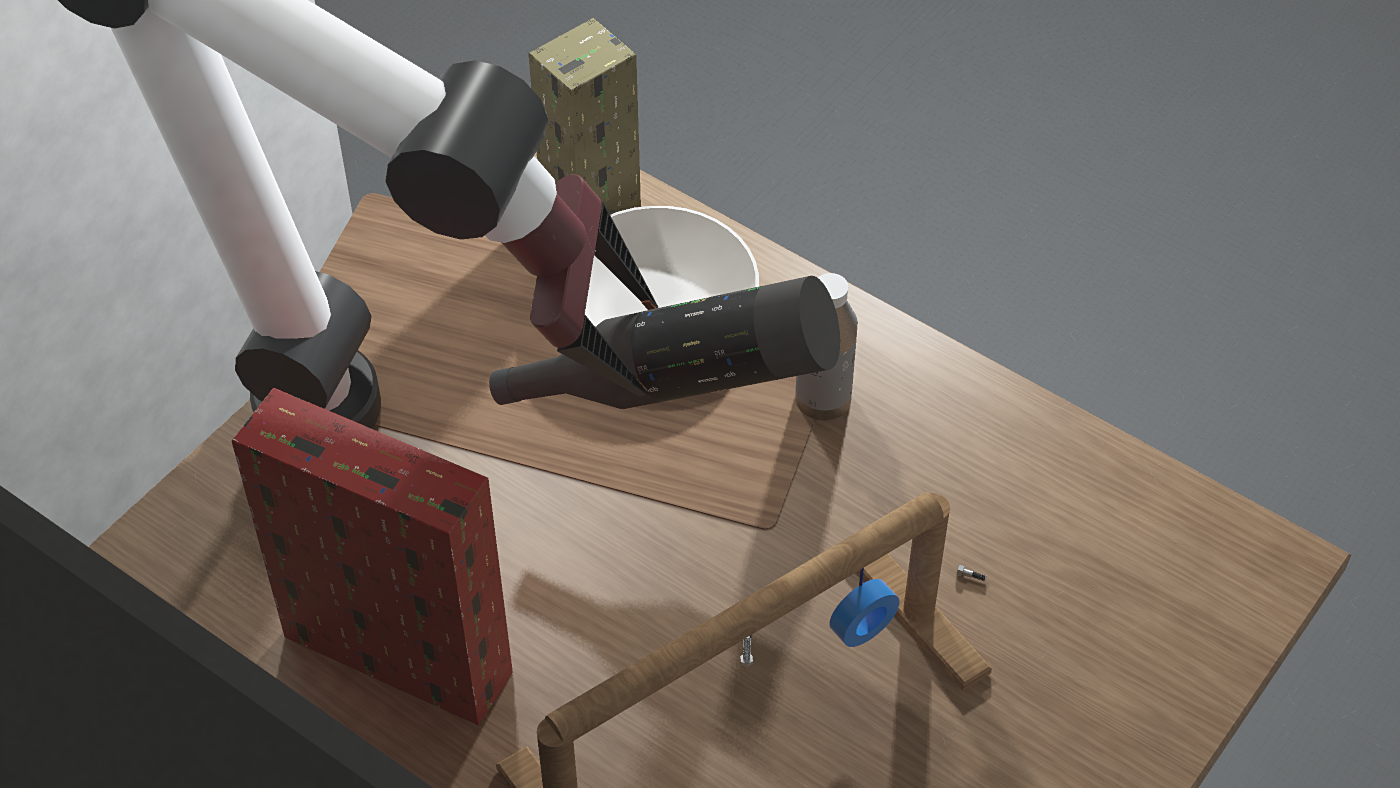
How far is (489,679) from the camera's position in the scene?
184.8cm

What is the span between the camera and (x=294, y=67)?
5.318 ft

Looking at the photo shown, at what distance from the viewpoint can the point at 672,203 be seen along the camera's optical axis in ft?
7.324

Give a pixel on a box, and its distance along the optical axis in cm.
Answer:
(590, 112), 207.0 cm

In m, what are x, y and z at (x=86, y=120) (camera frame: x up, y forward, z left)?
(0.272, 2.241, 0.611)

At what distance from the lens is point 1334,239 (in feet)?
10.864

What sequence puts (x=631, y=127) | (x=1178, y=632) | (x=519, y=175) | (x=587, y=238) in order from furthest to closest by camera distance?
(x=631, y=127)
(x=1178, y=632)
(x=587, y=238)
(x=519, y=175)

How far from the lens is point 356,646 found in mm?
1864

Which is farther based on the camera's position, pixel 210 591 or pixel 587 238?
pixel 210 591

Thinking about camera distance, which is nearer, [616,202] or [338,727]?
[338,727]

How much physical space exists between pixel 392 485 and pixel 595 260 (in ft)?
1.765

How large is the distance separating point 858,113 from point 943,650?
5.598ft

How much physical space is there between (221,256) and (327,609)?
311 mm

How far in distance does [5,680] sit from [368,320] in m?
0.472

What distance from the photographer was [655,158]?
11.202 feet

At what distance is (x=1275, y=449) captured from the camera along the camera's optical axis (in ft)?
10.078

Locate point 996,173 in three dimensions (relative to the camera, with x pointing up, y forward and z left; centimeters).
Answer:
(33.3, 339.5, -44.7)

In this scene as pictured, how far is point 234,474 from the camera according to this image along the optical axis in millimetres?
2026
